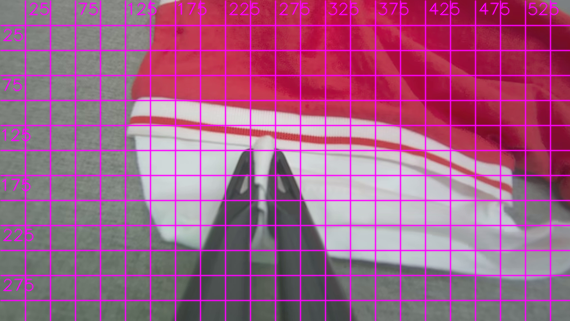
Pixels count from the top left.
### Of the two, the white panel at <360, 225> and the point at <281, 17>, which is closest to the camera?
The white panel at <360, 225>

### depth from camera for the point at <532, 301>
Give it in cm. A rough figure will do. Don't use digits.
Eleven centimetres

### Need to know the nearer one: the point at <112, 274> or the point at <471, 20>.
The point at <112, 274>

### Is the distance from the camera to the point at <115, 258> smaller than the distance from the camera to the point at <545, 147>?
Yes

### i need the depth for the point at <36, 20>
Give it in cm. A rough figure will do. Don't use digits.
Fourteen centimetres

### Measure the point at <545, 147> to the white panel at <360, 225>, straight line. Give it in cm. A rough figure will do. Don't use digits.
Eleven centimetres

